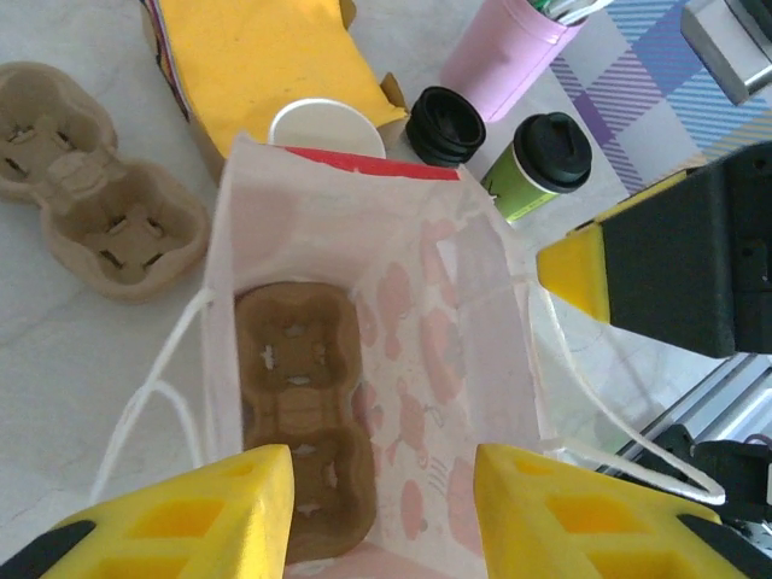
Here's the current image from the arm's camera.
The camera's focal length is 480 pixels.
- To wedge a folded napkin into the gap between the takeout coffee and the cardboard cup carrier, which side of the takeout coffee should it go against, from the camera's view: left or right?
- left
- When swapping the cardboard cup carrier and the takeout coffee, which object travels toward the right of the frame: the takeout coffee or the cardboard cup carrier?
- the cardboard cup carrier
